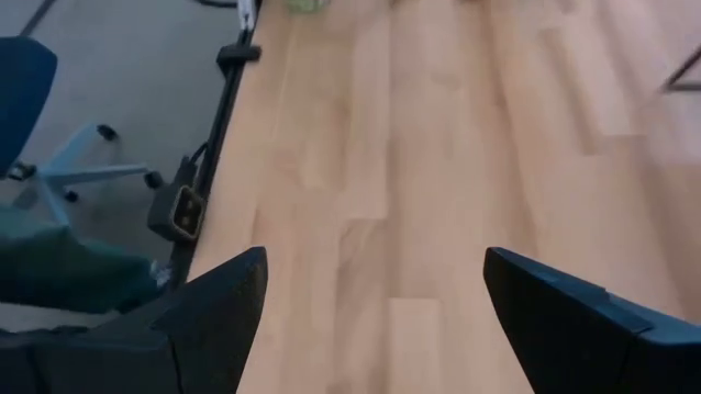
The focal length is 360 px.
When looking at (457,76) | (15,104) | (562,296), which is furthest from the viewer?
(15,104)

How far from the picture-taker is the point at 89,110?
5.252 ft

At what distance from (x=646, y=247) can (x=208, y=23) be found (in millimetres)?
2037

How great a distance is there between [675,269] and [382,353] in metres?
0.27

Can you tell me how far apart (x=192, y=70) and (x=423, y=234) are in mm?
1669

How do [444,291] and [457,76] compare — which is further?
[457,76]

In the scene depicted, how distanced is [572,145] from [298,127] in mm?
304

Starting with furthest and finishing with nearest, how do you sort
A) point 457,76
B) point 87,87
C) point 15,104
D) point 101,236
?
point 87,87, point 101,236, point 15,104, point 457,76

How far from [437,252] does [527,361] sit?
0.25m

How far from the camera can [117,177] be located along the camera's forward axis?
140.9 cm

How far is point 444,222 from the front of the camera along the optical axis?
352 millimetres

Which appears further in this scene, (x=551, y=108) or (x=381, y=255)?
(x=551, y=108)

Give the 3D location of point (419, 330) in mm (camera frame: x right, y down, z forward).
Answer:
(59, 115, 306)

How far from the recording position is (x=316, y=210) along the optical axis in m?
0.37

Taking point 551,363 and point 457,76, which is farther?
point 457,76

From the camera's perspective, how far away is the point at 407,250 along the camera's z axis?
341 mm

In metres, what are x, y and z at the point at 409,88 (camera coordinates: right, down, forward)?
(0.072, -0.133, 0.438)

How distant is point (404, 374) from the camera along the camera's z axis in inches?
11.46

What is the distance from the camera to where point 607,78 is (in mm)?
422

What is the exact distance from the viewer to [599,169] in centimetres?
36.6

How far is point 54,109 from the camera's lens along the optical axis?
162.2 cm

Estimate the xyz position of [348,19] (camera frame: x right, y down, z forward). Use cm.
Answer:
(-0.2, -25.4, 50.9)

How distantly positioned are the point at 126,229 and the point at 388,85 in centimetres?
124.1
